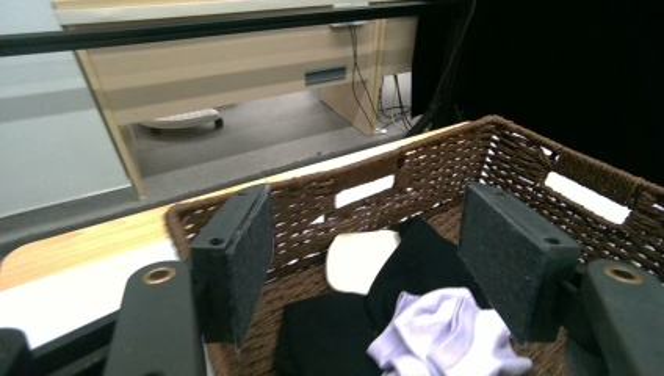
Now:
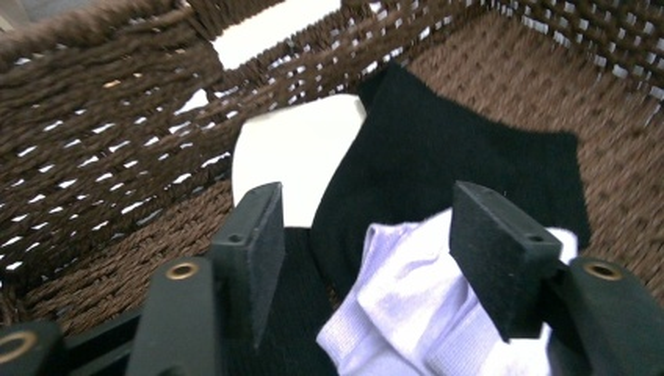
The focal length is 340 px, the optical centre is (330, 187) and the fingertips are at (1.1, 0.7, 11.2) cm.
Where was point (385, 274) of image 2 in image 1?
[408, 312]
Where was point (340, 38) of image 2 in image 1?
[390, 201]
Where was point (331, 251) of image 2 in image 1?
[377, 308]
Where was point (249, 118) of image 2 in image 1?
[339, 233]
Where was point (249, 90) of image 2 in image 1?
[343, 219]
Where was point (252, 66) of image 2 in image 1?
[347, 208]
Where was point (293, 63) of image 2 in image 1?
[366, 210]
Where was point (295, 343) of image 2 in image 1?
[353, 355]
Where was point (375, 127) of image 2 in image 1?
[406, 245]
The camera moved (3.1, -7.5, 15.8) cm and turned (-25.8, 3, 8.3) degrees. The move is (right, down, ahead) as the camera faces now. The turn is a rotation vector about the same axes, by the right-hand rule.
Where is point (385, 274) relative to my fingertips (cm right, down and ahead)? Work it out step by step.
In image 1: (408, 312)
Lens distortion: small
Without the rotation = (408, 312) rotated by (25.8, -3, -8.3) degrees = (391, 143)
Parallax in y = 143 - 274 = -131 px
Pixels from centre = 143 - 187 = -44 px
Depth = (focal length * move down - pixels from centre * move ahead) / parallax = (340 * (-7.5) - (-44) * 15.8) / (-131) = (-2550 - (-695.2)) / (-131) = -1854.8 / (-131) = 14.2 cm
Right of the camera = (x - centre x) * depth / focal length = (385 - 330) * 14.2 / 340 = 2.3 cm
Down from the camera = (y - centre y) * depth / focal length = (274 - 187) * 14.2 / 340 = 3.6 cm
Offset = (right, down, depth) - fingertips = (2.3, 3.6, 14.2) - (1.1, 0.7, 11.2) = (1.2, 2.9, 3.0) cm
If I closed now, would that point be between the fingertips? no
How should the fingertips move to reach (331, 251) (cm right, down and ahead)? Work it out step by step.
In image 1: (377, 308)
Lens distortion: small
Without the rotation = (377, 308) rotated by (25.8, -3, -8.3) degrees = (362, 144)
Parallax in y = 144 - 251 = -107 px
Pixels from centre = 144 - 187 = -43 px
Depth = (focal length * move down - pixels from centre * move ahead) / parallax = (340 * (-7.5) - (-43) * 15.8) / (-107) = (-2550 - (-679.4)) / (-107) = -1870.6 / (-107) = 17.5 cm
Right of the camera = (x - centre x) * depth / focal length = (331 - 330) * 17.5 / 340 = 0.1 cm
Down from the camera = (y - centre y) * depth / focal length = (251 - 187) * 17.5 / 340 = 3.3 cm
Offset = (right, down, depth) - fingertips = (0.1, 3.3, 17.5) - (1.1, 0.7, 11.2) = (-1.0, 2.6, 6.3) cm
If I closed now, would that point be between the fingertips? no
